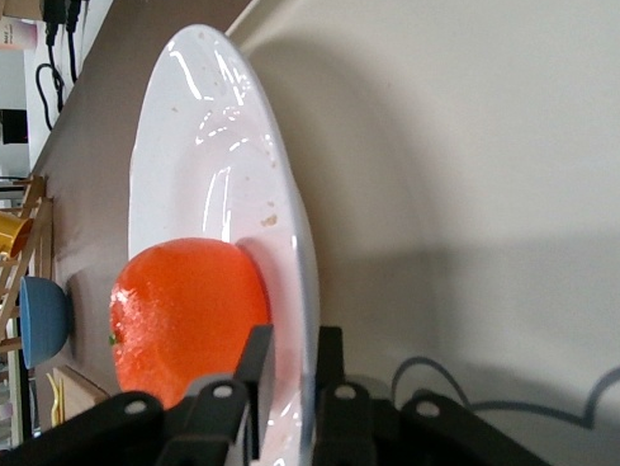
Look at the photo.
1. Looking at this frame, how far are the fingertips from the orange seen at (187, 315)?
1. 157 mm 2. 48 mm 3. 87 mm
2
